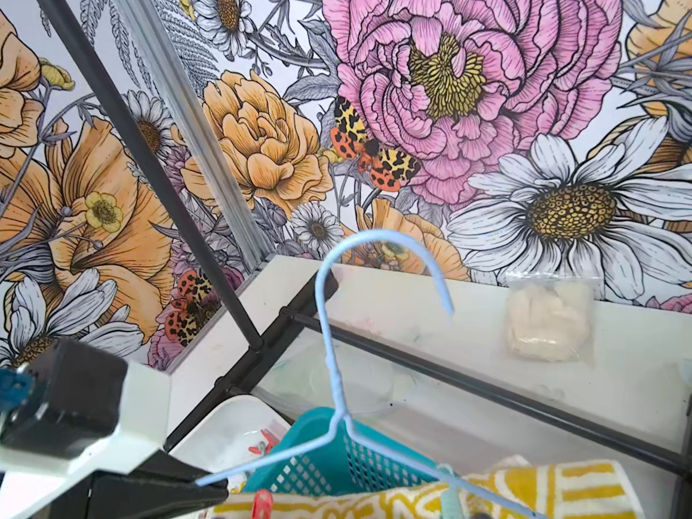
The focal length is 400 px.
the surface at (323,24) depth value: 56.1 cm
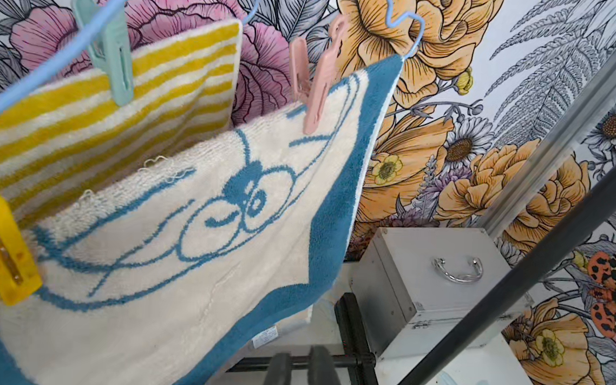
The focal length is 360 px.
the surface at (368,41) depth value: 47.3 cm
